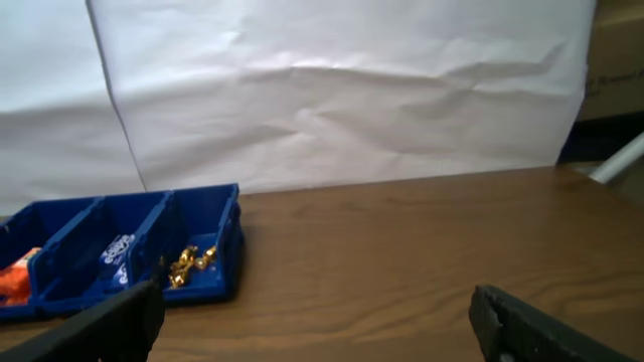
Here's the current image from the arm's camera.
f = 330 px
The distance between the lens and the spot at (x=532, y=153) is 25.6 inches.
Looking through the camera, the tray near (x=217, y=282) is about 14.1 inches away.
In terms of distance to the camera, between the spot at (x=290, y=256) and the white paper backdrop near (x=332, y=91) the larger belongs to the white paper backdrop near (x=332, y=91).
The spot at (x=37, y=205) lies at roughly 18.5 inches from the camera.
Measured in 3D, the distance from the white paper backdrop near (x=332, y=91) to the tray near (x=217, y=282) is 14.0 inches.
Depth comparison of the spot at (x=421, y=19) and the spot at (x=618, y=100): the farther is the spot at (x=618, y=100).
